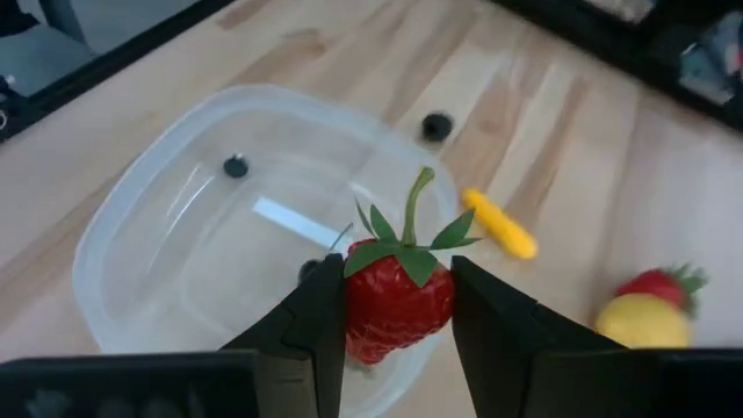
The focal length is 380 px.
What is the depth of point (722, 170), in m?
0.36
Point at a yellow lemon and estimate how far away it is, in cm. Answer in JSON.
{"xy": [641, 321], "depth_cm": 21.8}
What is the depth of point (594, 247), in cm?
28.2
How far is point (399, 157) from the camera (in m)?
0.29
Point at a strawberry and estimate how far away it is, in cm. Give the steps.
Location: (401, 283)
Endpoints: (349, 257), (451, 276)
Apparent span = √((451 - 349)² + (276 - 257)²) = 104 px
Real span ≈ 2.7 cm
Distance from the camera = focal length · real span / apparent span = 380 · 2.7 / 104 = 9.9 cm
